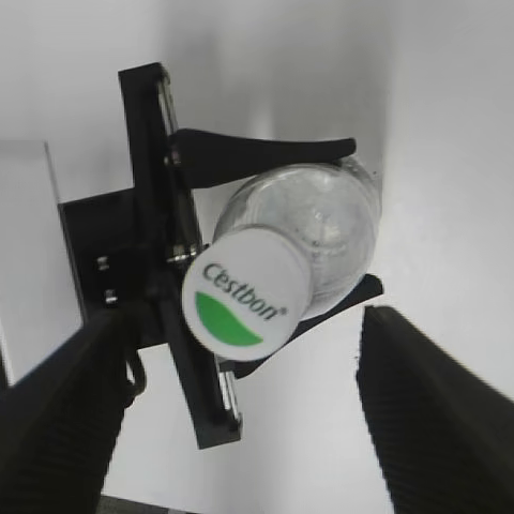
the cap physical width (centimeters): 3.6
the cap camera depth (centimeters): 13.3
